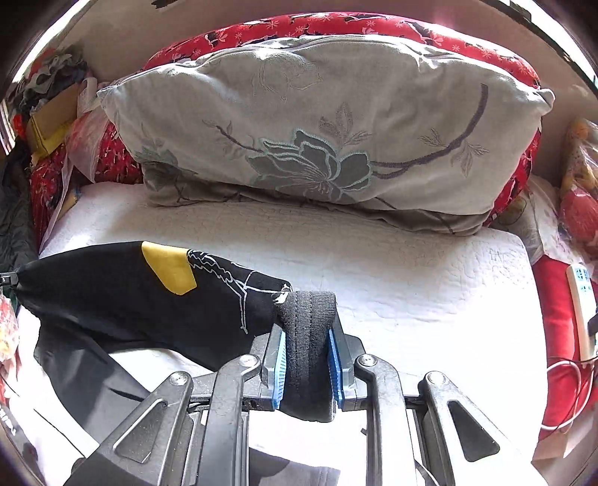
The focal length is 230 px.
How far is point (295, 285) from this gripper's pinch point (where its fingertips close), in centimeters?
14.8

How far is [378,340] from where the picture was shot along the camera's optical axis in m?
0.236

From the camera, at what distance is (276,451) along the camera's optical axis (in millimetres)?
166

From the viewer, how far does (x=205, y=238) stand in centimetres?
32.4

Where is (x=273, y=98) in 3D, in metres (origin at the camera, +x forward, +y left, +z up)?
(0.198, 0.033, 0.167)

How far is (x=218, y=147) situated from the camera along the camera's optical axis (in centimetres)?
25.8

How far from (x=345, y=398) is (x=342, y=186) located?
0.815ft

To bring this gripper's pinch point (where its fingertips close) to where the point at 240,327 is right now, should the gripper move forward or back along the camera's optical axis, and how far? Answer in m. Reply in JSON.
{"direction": "forward", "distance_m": 0.033}

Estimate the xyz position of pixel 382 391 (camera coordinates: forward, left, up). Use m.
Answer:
(0.063, -0.025, -0.045)

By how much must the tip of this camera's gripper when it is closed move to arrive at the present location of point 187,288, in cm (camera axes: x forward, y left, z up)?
(4.9, 10.3, 0.9)

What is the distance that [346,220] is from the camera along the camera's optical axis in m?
0.337

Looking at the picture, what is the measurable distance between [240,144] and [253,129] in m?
0.030

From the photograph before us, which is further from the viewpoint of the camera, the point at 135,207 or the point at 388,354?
the point at 135,207

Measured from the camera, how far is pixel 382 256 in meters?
0.299

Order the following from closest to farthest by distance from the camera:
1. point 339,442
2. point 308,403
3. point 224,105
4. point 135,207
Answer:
1. point 308,403
2. point 339,442
3. point 224,105
4. point 135,207

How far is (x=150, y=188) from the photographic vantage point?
0.355 metres

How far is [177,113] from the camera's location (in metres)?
0.226

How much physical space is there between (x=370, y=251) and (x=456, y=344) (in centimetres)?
17.3

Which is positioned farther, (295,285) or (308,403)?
(295,285)

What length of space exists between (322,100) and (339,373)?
0.752ft

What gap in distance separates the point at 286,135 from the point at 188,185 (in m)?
0.230

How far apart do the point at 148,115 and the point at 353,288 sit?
38.5 cm

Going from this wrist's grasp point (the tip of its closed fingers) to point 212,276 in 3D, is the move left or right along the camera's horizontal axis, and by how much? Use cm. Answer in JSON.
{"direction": "left", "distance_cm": 7.7}

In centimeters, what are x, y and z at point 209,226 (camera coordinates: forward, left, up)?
(33.8, 15.2, 4.7)

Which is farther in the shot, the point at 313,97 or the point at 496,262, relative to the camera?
the point at 496,262

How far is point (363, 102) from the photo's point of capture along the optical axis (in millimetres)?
180

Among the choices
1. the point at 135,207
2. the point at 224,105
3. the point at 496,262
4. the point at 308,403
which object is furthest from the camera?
the point at 135,207
